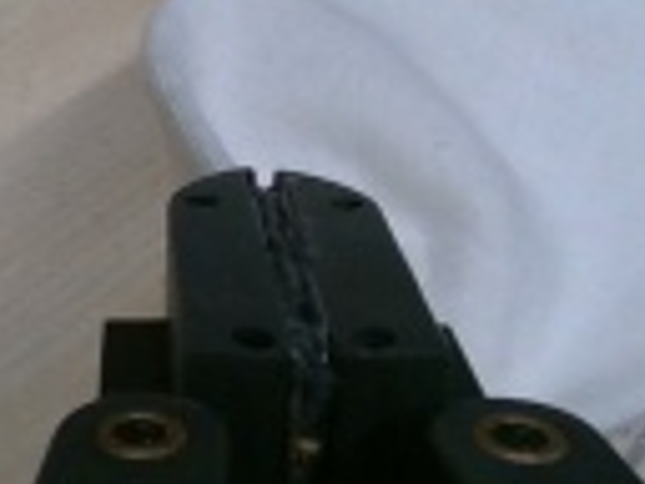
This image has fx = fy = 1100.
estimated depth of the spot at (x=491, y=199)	127 millimeters.
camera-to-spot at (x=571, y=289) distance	127 millimeters.
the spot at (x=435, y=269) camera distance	121 millimeters.
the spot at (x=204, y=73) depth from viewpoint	123 millimeters.
